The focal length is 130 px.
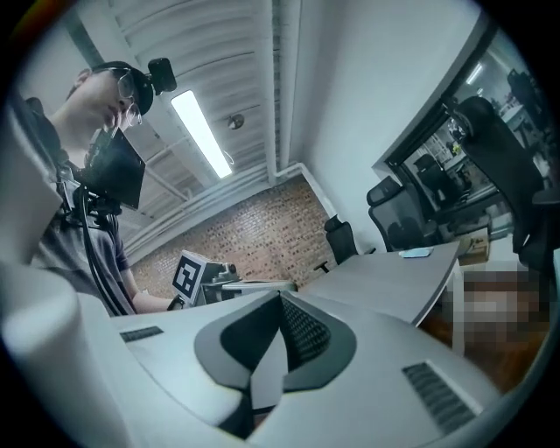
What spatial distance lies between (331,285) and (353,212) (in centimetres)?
153.0

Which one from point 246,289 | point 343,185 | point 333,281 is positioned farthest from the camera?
point 343,185

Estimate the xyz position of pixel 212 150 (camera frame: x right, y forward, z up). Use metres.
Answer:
(-0.741, 1.228, 0.778)

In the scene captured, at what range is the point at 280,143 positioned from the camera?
173.5 centimetres

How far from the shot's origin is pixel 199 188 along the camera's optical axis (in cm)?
227.6

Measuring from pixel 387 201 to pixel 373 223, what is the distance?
0.666 meters

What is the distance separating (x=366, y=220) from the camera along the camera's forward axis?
166.5cm

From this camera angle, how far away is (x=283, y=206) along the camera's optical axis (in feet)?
8.123

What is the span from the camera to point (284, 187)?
258.9cm

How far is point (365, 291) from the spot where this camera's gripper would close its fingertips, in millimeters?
483

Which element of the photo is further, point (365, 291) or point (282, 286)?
point (365, 291)

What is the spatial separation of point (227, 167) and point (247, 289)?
5.700 ft

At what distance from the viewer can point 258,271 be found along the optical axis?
212.5 centimetres

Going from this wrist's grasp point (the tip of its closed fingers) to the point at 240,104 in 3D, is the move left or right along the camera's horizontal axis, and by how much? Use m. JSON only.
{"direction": "left", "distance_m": 0.521}

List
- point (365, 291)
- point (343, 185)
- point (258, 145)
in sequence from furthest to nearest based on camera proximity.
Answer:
1. point (258, 145)
2. point (343, 185)
3. point (365, 291)

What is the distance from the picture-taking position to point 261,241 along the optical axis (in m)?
2.275

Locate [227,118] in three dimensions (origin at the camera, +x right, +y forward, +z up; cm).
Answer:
(-72.3, 142.8, 140.6)

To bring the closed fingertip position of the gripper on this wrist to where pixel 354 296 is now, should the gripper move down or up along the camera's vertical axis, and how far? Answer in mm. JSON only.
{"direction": "down", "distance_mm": 227}

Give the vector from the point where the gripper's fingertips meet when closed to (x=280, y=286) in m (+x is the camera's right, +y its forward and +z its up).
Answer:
(0.007, 0.051, -0.028)

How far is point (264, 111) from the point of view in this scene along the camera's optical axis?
118.1 centimetres

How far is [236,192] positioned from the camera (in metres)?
2.515

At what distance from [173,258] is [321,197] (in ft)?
9.783

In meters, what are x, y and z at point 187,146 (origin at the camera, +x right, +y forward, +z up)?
(-1.108, 1.247, 0.910)

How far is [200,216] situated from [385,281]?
2.784 meters

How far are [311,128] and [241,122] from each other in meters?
1.124

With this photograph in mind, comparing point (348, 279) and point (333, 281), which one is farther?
point (333, 281)

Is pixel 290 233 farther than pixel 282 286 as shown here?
Yes
